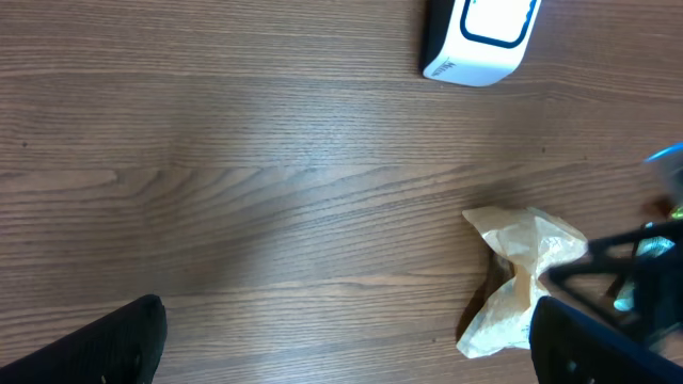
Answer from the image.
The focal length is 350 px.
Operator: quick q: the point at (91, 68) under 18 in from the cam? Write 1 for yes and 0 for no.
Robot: 1
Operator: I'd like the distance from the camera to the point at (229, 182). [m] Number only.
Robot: 0.343
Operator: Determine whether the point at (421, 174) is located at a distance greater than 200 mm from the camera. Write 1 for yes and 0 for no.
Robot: 1
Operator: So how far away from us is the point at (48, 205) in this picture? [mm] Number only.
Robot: 307
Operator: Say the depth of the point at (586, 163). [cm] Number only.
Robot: 44.5
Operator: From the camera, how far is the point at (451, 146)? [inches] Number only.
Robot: 15.7
